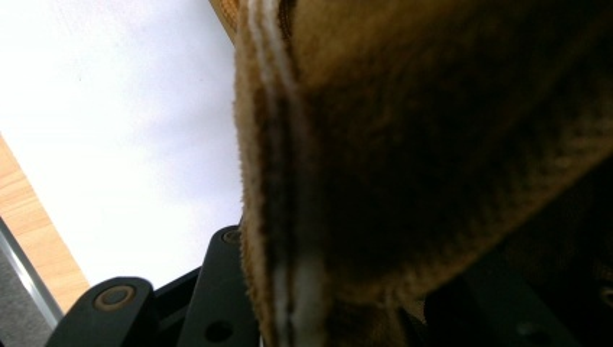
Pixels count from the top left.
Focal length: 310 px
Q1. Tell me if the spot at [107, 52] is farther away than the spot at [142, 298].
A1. yes

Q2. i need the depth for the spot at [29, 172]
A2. 0.180 meters

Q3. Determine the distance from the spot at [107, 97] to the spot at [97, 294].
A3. 0.141 meters

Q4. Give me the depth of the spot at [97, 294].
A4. 0.063 meters

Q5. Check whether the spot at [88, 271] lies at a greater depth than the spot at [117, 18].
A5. yes

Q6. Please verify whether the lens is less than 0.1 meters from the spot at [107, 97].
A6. no

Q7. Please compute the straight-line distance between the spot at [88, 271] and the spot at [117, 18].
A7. 0.150 meters

